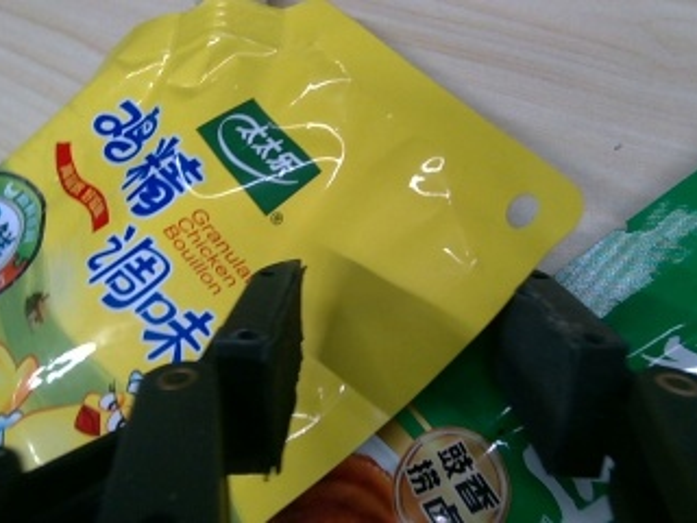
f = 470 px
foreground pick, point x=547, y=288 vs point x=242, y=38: point x=547, y=288
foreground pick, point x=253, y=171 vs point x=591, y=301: point x=591, y=301
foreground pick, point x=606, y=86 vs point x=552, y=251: point x=552, y=251
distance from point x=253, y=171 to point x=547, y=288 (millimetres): 80
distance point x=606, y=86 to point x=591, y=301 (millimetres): 58
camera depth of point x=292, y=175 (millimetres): 124
